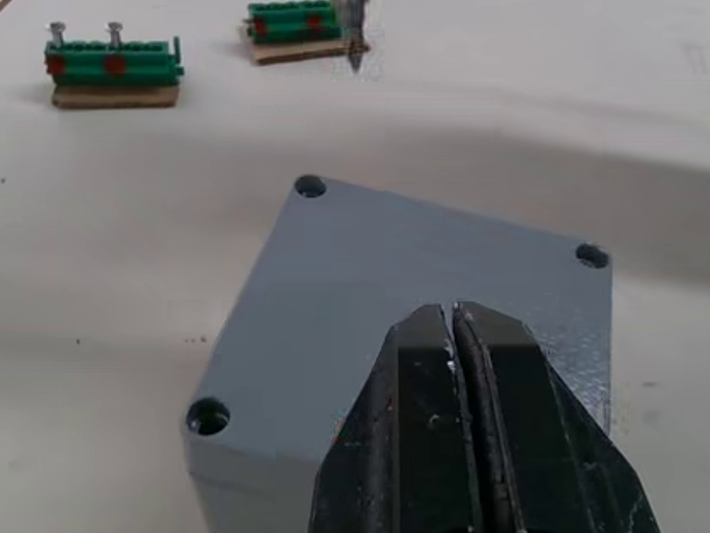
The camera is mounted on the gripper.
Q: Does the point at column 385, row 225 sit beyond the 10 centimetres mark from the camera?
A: Yep
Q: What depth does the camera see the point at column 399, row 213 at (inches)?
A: Roughly 6.1 inches from the viewpoint.
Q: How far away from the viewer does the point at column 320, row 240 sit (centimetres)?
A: Somewhere near 14.6 centimetres.
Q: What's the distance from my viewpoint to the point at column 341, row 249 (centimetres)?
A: About 14.6 centimetres.
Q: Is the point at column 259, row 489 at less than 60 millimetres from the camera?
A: Nope
